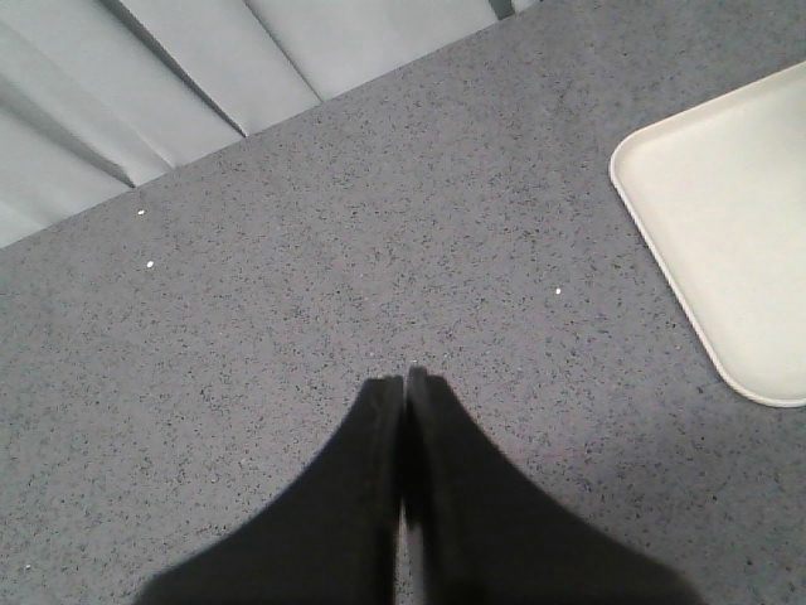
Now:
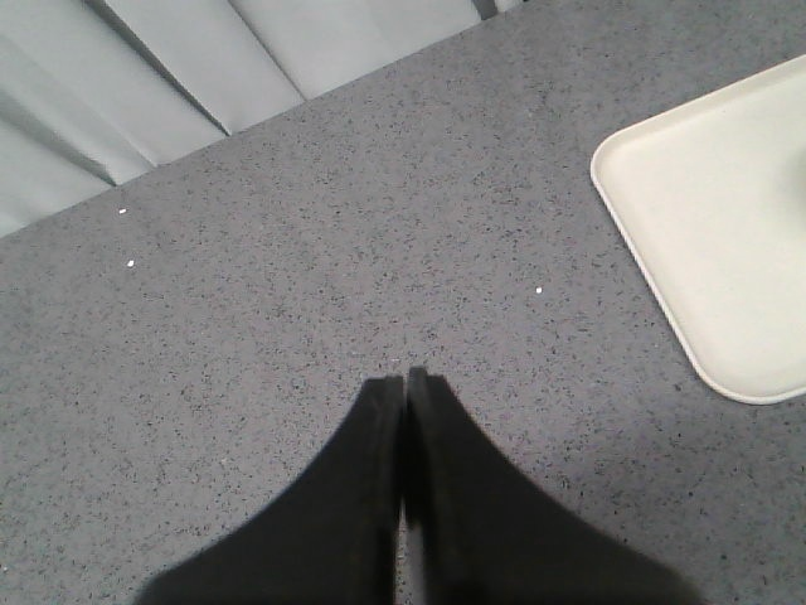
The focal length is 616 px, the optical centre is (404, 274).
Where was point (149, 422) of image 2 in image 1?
[169, 422]
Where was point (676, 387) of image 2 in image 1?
[699, 390]
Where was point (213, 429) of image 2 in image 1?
[232, 429]
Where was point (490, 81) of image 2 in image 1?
[507, 80]
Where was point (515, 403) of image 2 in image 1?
[535, 405]
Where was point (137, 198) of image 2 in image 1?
[156, 199]
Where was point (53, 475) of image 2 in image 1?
[74, 474]
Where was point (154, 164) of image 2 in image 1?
[172, 166]
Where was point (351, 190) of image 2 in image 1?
[368, 191]
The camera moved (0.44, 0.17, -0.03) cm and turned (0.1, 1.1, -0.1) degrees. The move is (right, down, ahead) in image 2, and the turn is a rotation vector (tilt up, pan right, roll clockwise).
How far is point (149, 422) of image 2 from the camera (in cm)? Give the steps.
In image 1: (169, 422)
Lens distortion: small
Without the rotation = (169, 422) rotated by (-0.1, -1.1, 0.1) degrees = (155, 424)
Shift in x = 155 − 149 = 6 px, too small to triangulate
Depth by eye ≈ 49.3 cm
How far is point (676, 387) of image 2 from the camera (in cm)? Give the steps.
In image 1: (699, 390)
Lens distortion: small
Without the rotation = (699, 390) rotated by (-0.1, -1.1, 0.1) degrees = (684, 391)
Shift in x = 684 − 676 = 8 px, too small to triangulate
Depth by eye ≈ 36.9 cm
